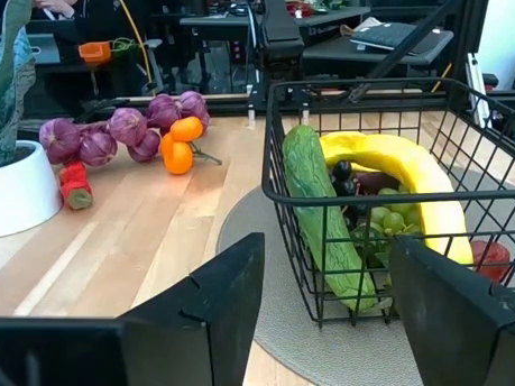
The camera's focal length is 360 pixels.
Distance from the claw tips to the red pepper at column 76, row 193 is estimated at four hundred four millimetres.
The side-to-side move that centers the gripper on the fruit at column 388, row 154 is seventy-six millimetres to the right.
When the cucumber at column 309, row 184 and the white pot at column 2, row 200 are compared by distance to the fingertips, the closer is the cucumber.
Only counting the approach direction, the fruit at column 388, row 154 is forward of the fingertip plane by two hundred thirty-six millimetres.
